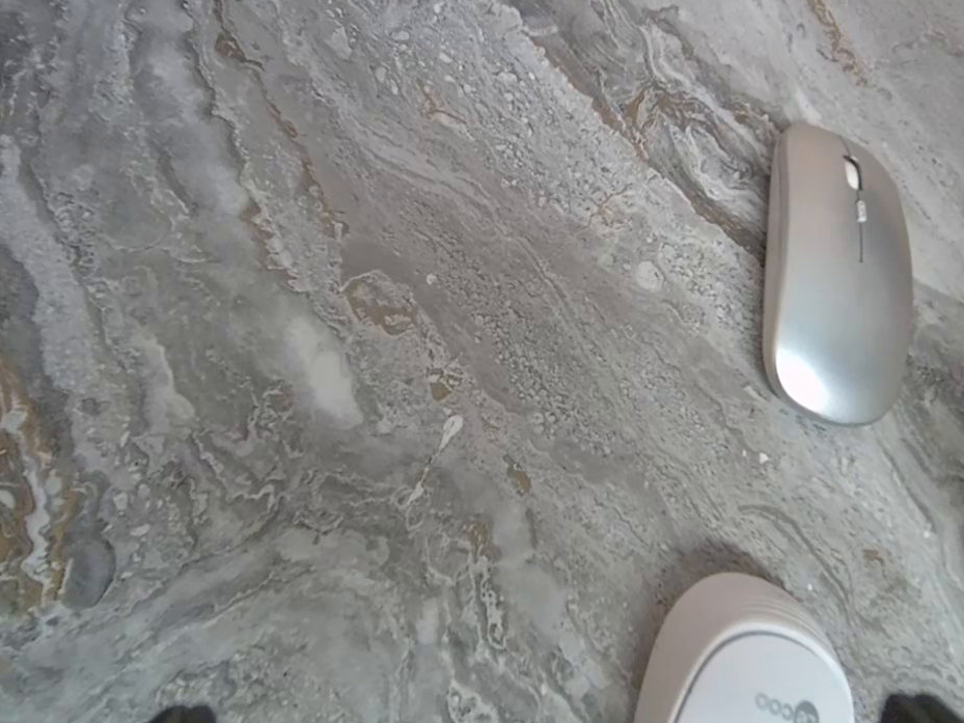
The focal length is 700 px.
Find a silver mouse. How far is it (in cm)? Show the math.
Pixel: (838, 247)
Edges: (835, 422), (843, 139)
Size in pixels = √((843 − 835)² + (422 − 139)²) = 283 px
Actual size ≈ 10.1 cm
Depth = focal length × actual size ÷ size in pixels = 700 × 10.1 ÷ 283 = 25.0 cm
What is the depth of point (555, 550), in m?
0.204
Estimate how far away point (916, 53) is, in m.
0.327
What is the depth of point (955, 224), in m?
0.302
